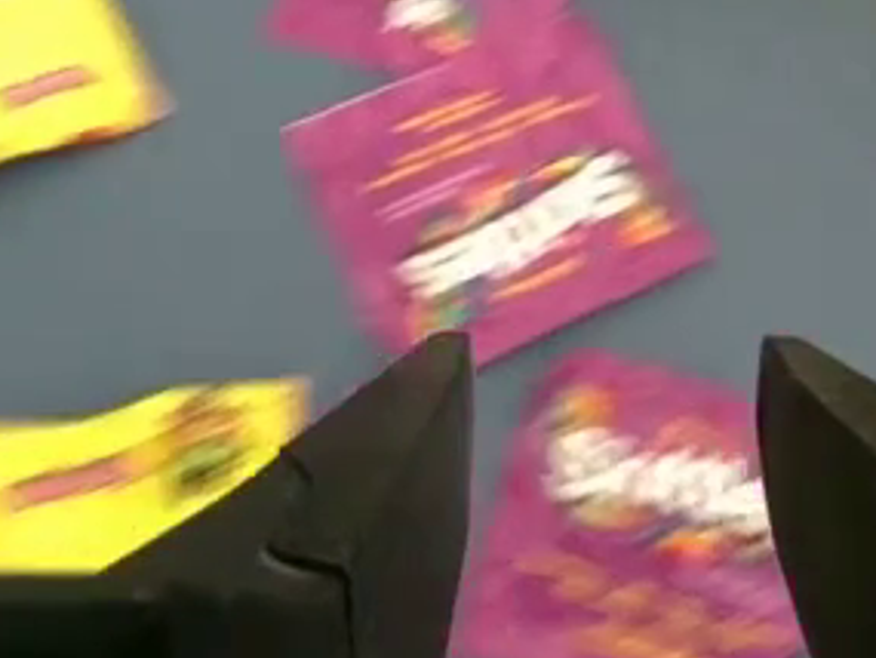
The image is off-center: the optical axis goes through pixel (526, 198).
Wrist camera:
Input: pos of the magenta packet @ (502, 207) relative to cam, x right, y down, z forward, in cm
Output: [-0.7, 0.2, 24.2]
